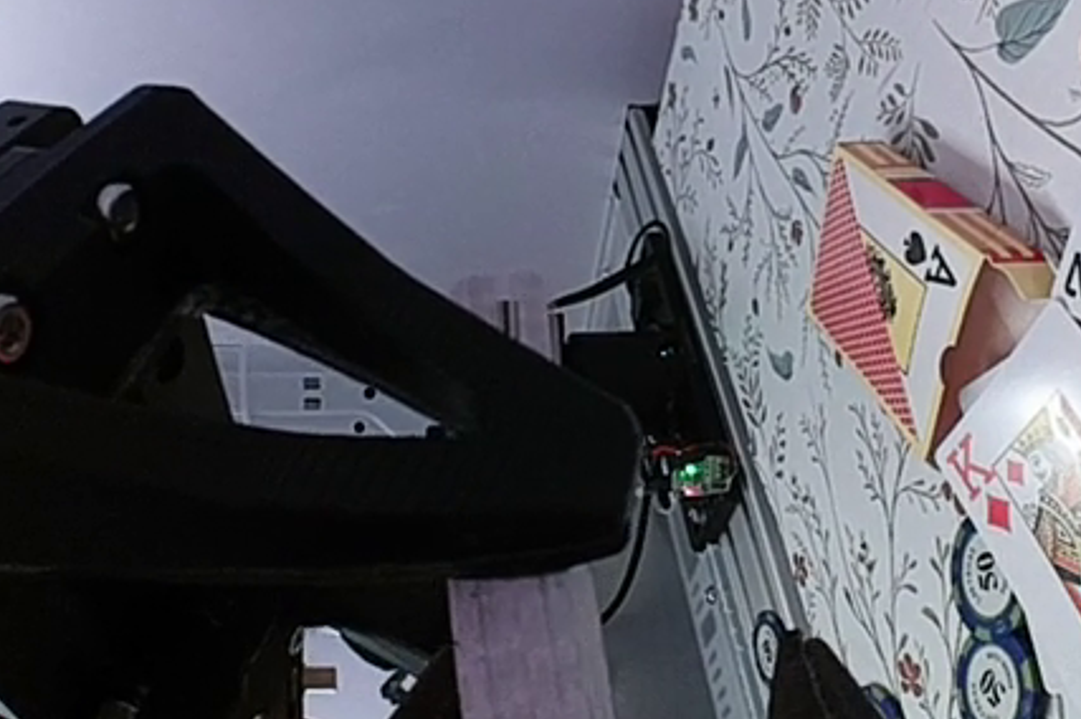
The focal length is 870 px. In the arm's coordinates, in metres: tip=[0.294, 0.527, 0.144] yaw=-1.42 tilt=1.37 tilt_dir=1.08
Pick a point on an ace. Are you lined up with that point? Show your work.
Ace: at (915, 272)
Where the gripper would land, going straight down: (634, 679)
Gap right in the picture ≈ -0.105 m (measured parallel to the ground, though from here the point appears right of the landing spot)
Gap up in the picture ≈ 0.066 m
Picture right, in the arm's axes = (cos(yaw), sin(yaw)) = (cos(-1.42), sin(-1.42)) = (0.150, -0.989)
Picture up, in the arm's axes = (-sin(yaw), cos(yaw)) = (0.989, 0.150)
Move = gap right × picture right + gap up × picture up = -0.105 × (0.150, -0.989) + 0.066 × (0.989, 0.150) = (0.050, 0.114) m
New position = tip + move = (0.294, 0.527) + (0.050, 0.114) = (0.344, 0.641) m
Distance to move = √(0.050² + 0.114²) = 0.124 m
Lined up (within 0.02 m)? 0.124 ≥ 0.02, so no
